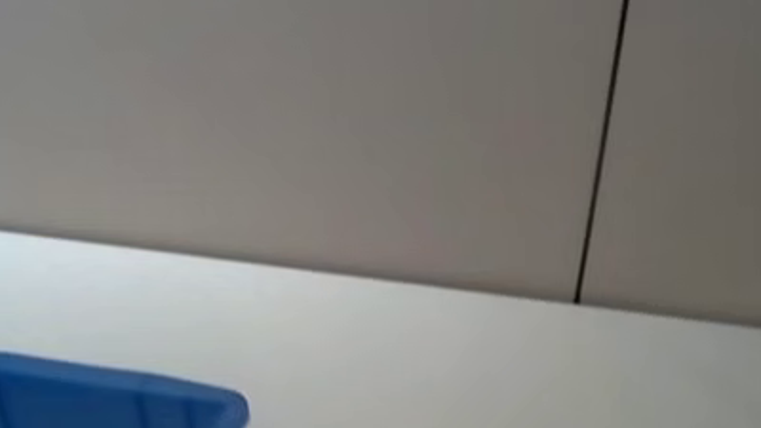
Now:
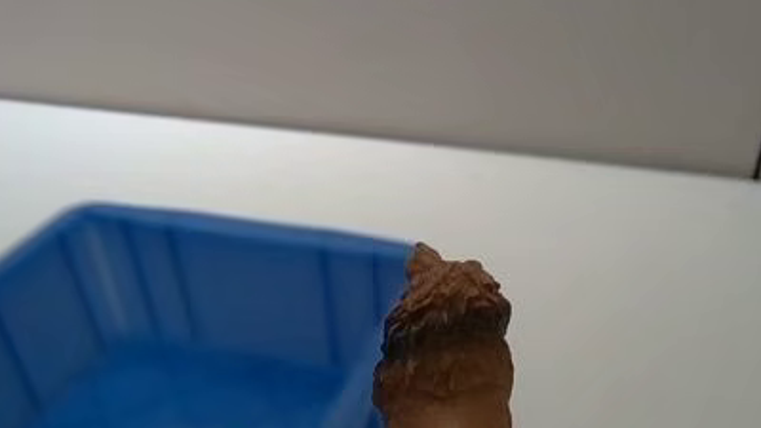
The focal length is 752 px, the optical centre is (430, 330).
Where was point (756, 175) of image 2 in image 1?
[576, 298]
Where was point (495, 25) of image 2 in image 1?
[335, 163]
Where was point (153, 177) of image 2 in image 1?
[1, 300]
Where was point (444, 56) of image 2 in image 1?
[290, 187]
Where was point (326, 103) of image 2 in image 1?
[181, 226]
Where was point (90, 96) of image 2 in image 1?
out of view
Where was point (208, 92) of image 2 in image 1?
[66, 213]
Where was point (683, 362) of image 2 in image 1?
out of view
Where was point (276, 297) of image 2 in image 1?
out of view
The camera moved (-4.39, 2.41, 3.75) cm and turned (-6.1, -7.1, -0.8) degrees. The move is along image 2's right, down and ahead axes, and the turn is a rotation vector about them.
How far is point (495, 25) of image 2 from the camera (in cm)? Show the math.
Match in image 1: (335, 163)
Lens distortion: small
With the camera's turn undone = (335, 163) rotated by (6.1, 7.1, 0.8) degrees = (430, 78)
Disparity in x = 430 - 495 = -65 px
Pixels from centre = 430 - 430 = 0 px
Depth = (focal length * move right - pixels from centre * move ahead) / disparity = (752 * (-4.39) - 0 * 3.75) / (-65) = (-3301.28 - 0) / (-65) = -3301.28 / (-65) = 50.8 cm
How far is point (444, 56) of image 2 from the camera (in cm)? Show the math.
Match in image 1: (290, 187)
Lens distortion: small
With the camera's turn undone = (290, 187) rotated by (6.1, 7.1, 0.8) degrees = (385, 103)
Disparity in x = 385 - 444 = -59 px
Pixels from centre = 385 - 430 = -45 px
Depth = (focal length * move right - pixels from centre * move ahead) / disparity = (752 * (-4.39) - (-45) * 3.75) / (-59) = (-3301.28 - (-168.75)) / (-59) = -3132.53 / (-59) = 53.1 cm
